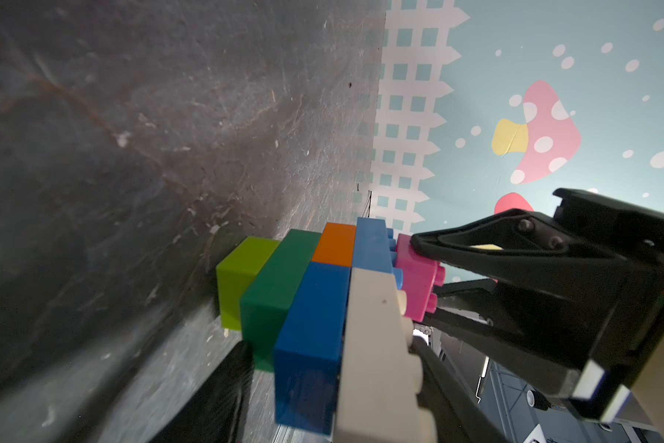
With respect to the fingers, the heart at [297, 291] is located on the left.
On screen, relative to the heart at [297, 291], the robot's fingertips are lower.
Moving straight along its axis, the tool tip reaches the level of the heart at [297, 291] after 0.019 meters.
